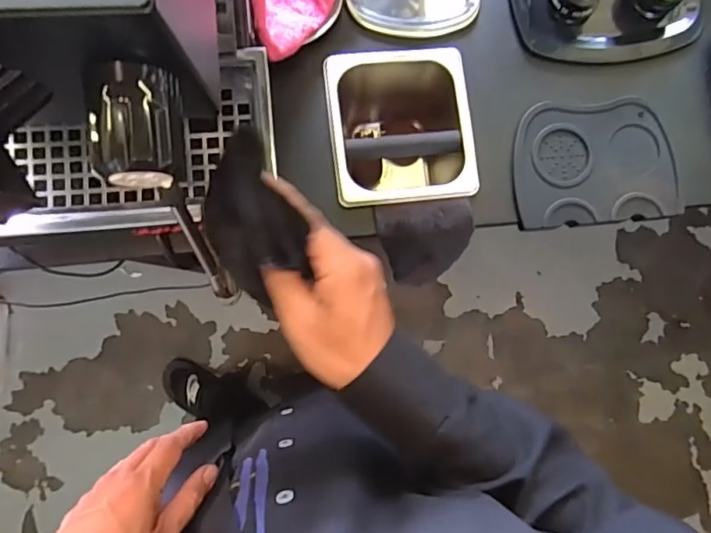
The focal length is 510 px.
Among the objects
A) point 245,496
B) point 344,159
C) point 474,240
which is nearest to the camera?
point 245,496

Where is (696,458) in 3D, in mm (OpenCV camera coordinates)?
(1051, 591, 1469)

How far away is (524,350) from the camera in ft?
4.855

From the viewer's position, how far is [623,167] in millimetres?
583

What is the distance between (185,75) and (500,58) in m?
0.437

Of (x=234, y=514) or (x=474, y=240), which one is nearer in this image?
(x=234, y=514)

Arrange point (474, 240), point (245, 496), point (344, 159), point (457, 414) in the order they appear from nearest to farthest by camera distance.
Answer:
point (457, 414) → point (245, 496) → point (344, 159) → point (474, 240)

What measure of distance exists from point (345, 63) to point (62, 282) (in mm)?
1308

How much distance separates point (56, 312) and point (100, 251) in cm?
107.6

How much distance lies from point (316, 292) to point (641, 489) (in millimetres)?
1590

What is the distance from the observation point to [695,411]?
4.796ft

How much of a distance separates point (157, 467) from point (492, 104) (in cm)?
49.6

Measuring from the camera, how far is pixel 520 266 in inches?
57.53

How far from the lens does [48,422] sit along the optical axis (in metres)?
1.477

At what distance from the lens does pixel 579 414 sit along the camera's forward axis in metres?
1.487

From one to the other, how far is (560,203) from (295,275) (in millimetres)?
371

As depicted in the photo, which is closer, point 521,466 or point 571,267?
point 521,466

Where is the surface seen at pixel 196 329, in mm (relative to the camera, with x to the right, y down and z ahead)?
(-433, 176, 1495)

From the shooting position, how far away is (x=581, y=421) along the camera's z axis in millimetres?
1487

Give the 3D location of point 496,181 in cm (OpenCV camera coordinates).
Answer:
(16.7, -9.9, 58.4)

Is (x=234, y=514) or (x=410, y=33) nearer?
(x=234, y=514)

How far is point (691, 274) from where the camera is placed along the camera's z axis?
1462 millimetres

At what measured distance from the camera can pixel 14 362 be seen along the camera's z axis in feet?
4.888
